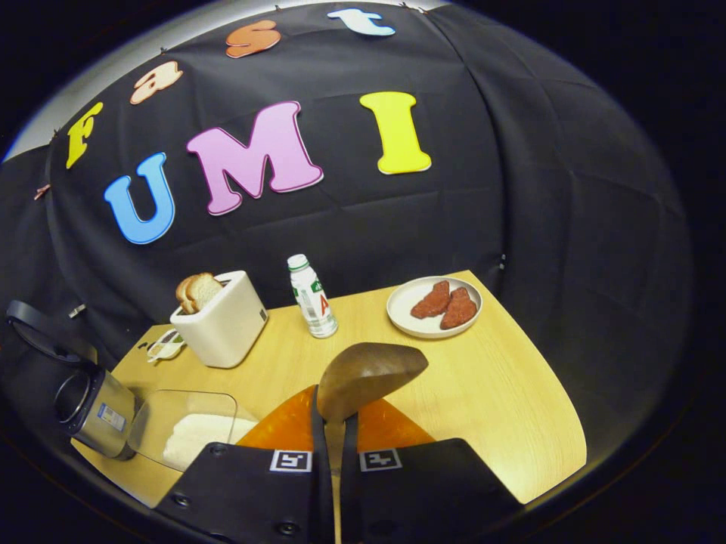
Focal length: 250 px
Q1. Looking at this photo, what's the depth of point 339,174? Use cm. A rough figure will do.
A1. 60 cm.

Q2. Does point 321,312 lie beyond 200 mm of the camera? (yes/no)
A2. Yes.

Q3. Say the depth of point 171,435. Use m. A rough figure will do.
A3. 0.22 m.

